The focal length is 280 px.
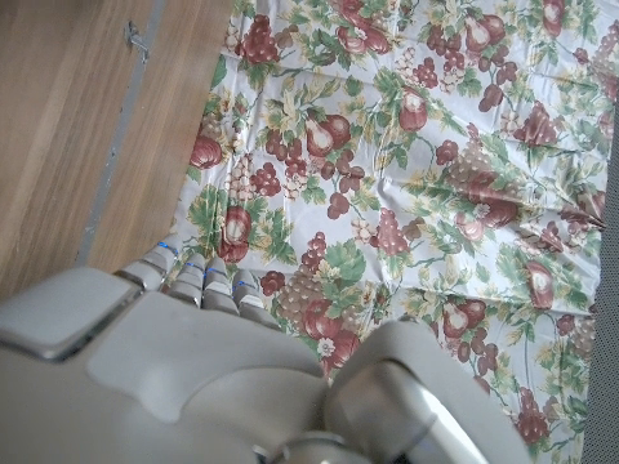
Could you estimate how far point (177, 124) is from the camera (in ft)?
1.222

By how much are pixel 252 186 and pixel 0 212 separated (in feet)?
1.335

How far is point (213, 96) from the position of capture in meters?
0.519

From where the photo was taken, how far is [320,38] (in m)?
0.559

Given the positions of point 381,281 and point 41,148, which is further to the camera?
point 381,281

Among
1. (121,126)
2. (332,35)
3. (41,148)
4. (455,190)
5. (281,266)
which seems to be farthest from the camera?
(455,190)

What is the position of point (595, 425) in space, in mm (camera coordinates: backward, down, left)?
(-643, 356, -555)

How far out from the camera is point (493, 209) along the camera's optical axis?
0.651 meters

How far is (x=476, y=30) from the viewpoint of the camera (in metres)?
0.675

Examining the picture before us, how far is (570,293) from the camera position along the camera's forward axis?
0.655 metres

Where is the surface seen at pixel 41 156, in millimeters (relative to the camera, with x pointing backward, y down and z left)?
(-144, -40, 152)

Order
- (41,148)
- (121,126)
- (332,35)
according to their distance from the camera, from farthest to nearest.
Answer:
(332,35), (121,126), (41,148)

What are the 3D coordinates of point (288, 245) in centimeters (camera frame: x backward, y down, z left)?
(-51.5, 2.3, 4.2)

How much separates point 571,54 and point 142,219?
92.9 centimetres

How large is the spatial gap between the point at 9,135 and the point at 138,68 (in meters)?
0.140

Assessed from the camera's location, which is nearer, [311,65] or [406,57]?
[311,65]

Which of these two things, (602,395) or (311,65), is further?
(602,395)

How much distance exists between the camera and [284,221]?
0.525 metres

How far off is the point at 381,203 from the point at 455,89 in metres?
0.285

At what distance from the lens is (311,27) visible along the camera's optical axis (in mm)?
558

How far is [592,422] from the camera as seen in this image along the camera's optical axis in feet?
2.116

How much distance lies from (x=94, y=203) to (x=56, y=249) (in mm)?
48

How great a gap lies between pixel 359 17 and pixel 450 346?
2.093 ft
